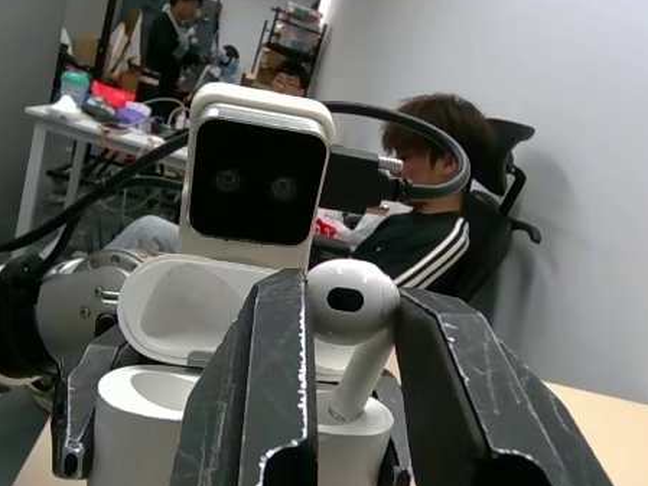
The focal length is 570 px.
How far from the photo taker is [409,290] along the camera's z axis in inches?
3.90

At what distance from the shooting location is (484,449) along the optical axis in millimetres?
60

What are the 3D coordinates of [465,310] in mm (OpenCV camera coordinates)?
(20, 10, 82)

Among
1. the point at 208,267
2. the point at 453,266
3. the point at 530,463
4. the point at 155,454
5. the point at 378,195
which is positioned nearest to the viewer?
the point at 530,463

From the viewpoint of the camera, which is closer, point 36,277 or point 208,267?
point 208,267

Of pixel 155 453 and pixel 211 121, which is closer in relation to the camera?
pixel 155 453

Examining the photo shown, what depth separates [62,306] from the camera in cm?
26.2

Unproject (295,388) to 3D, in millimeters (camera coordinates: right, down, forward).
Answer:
(-3, 16, 63)

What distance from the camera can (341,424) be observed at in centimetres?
11.2

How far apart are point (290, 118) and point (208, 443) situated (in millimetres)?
123

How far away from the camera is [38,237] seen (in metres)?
0.28

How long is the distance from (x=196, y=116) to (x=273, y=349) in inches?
4.45

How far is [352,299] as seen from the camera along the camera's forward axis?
0.319ft

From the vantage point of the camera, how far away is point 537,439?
61mm

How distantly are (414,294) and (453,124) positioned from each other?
1150 mm

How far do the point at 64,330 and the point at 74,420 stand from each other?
0.18 m

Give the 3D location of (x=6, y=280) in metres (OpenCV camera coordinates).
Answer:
(-0.160, 0.019, 0.282)

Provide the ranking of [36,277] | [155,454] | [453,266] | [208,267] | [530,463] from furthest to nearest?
[453,266], [36,277], [208,267], [155,454], [530,463]

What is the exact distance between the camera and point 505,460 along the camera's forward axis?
0.196ft

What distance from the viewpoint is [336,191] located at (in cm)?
19.7

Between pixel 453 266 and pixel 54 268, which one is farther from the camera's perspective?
pixel 453 266

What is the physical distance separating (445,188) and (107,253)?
0.502 ft
